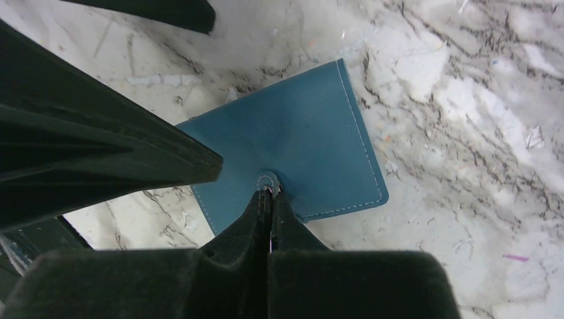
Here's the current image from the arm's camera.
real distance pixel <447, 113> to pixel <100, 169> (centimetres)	15.6
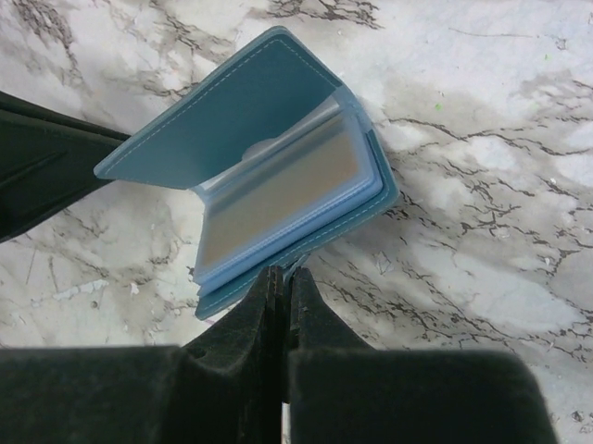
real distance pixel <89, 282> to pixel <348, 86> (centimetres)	21.4
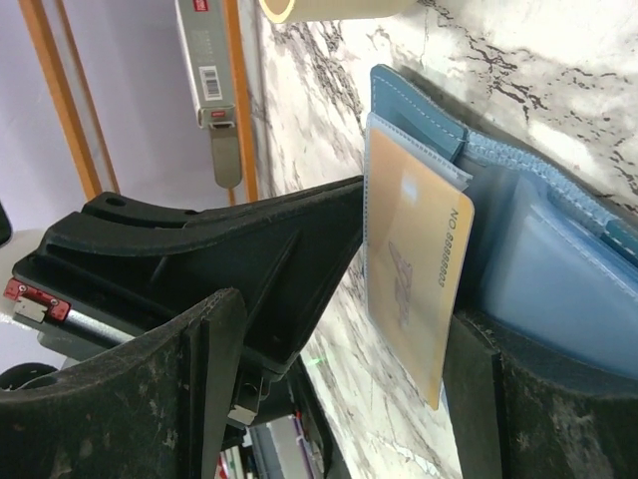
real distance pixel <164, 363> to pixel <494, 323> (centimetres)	7.7
